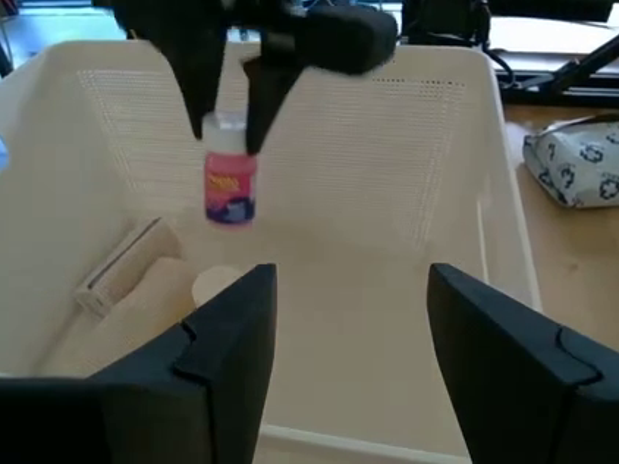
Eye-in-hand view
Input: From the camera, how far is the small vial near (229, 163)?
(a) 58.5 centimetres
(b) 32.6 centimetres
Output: b
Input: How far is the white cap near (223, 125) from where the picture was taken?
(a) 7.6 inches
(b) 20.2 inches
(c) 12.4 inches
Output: c
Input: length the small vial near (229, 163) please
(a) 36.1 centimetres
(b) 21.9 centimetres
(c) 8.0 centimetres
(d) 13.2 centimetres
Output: c
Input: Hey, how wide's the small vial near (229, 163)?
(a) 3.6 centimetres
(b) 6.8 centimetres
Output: a
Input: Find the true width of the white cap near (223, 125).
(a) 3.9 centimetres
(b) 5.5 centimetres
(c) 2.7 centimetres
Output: c
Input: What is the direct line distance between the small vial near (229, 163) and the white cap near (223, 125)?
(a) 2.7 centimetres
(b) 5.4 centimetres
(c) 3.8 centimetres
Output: a
